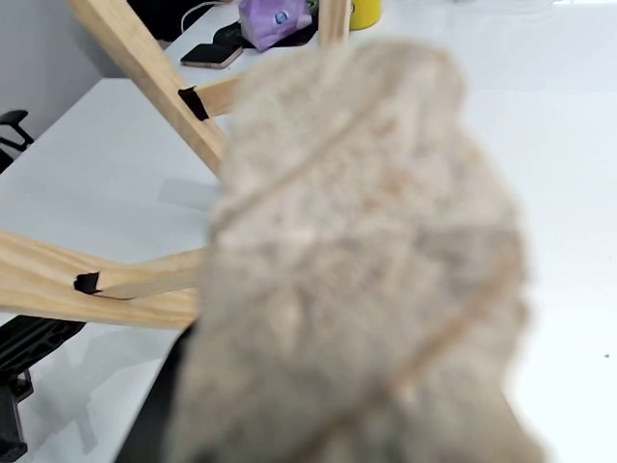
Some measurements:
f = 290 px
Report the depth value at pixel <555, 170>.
27.4 centimetres
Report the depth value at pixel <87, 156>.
48.3 centimetres
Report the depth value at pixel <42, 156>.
51.9 centimetres
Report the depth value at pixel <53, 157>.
50.8 centimetres
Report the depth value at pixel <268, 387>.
5.5 centimetres
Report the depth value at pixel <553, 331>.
21.3 centimetres
